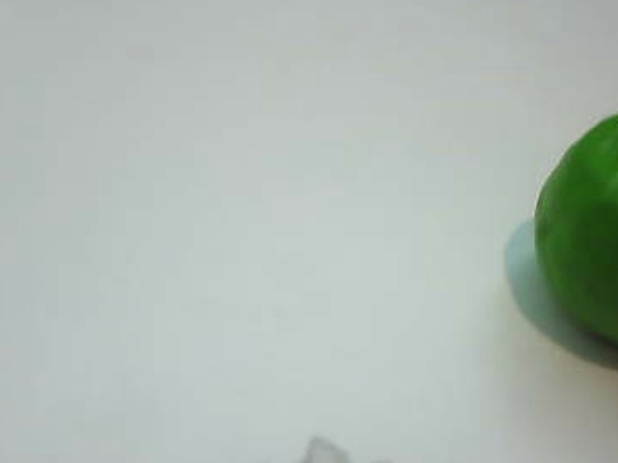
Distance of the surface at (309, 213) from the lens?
roughly 30.6 centimetres
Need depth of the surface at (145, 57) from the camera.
roughly 36.3 centimetres
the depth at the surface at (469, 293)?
roughly 28.7 centimetres
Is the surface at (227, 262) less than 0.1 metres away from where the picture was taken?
no
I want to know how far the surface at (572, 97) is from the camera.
roughly 38.1 centimetres
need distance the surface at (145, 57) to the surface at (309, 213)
roughly 12.0 centimetres
